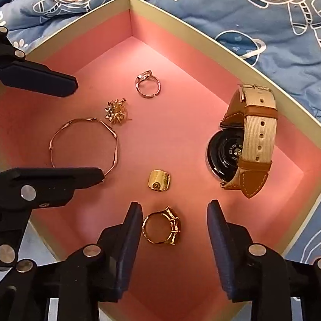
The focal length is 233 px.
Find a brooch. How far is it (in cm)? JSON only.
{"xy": [116, 113], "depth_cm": 16.0}
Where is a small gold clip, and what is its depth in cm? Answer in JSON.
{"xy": [159, 180], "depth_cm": 14.8}
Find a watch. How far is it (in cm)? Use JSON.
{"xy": [246, 144], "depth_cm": 11.0}
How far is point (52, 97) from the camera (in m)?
0.173
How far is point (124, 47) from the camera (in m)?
0.196
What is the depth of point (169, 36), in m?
0.165
